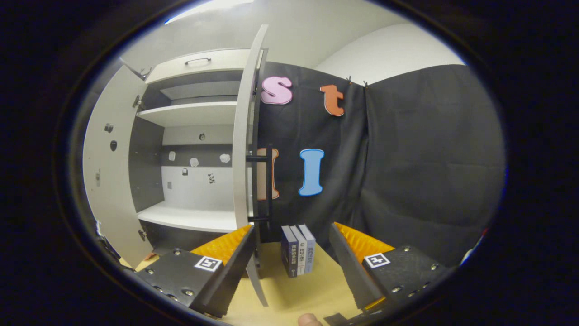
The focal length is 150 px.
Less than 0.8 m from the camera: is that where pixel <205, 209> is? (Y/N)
Y.
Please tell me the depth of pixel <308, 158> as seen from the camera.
It's about 0.805 m away.
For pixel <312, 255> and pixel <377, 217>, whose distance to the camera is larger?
I think pixel <377, 217>.
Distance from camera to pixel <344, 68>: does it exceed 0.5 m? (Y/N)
Y.
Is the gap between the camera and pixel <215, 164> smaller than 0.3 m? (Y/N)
N.
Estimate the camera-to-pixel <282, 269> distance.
Estimated at 0.607 m.
